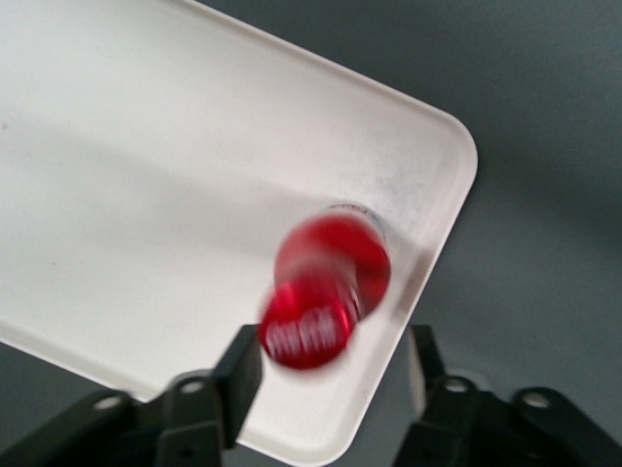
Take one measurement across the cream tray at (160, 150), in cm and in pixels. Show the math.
Physical size ~ 27.4 cm
Edge pixels: (87, 378), (245, 25)
Size in the image = sqrt((245 - 87)**2 + (378 - 25)**2) = 387 px
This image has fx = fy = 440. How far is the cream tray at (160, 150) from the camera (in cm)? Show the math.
Depth = focal length * physical size / size in the image = 440 * 27.4 / 387 = 31.2 cm
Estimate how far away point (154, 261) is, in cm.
30.3
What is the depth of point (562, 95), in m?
0.29
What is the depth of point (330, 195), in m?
0.30
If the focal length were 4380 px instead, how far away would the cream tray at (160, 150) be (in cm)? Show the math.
Depth = focal length * physical size / size in the image = 4380 * 27.4 / 387 = 310.1 cm
